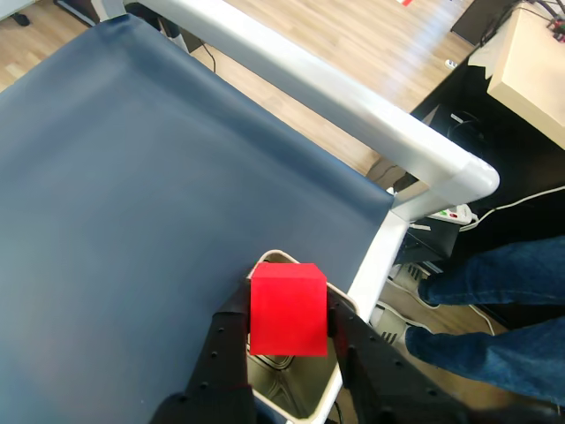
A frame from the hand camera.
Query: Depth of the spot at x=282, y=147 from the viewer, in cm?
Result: 25.2
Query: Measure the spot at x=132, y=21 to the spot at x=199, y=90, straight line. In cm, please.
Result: 11.6
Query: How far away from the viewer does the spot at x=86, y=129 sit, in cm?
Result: 22.5
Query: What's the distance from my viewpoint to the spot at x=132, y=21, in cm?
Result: 25.3
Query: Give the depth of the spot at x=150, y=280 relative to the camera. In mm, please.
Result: 204
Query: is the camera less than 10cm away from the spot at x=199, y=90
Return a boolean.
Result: false
